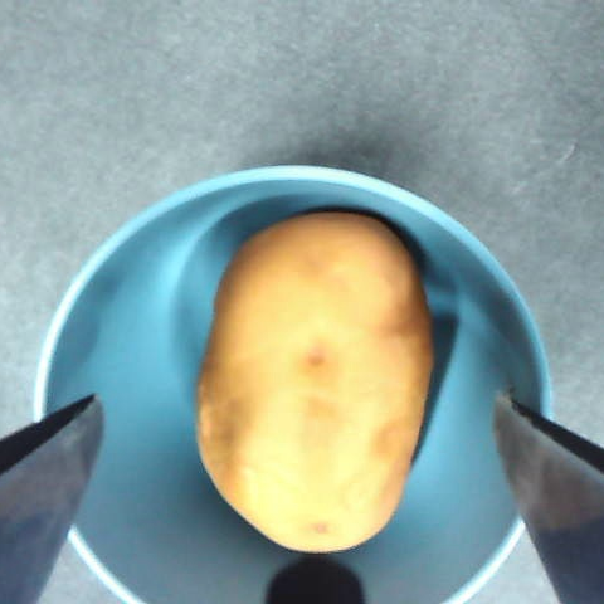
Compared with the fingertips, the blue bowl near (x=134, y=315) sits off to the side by 4.7 cm left.
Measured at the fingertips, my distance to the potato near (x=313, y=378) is 1.1 cm.
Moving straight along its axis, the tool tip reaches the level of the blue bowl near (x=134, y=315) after 2.7 cm.
